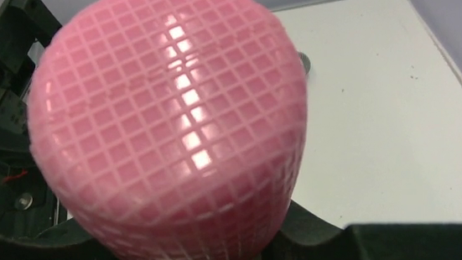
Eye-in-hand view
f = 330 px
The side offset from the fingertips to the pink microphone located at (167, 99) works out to 0.3 cm to the left.
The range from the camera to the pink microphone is 6.0 cm.
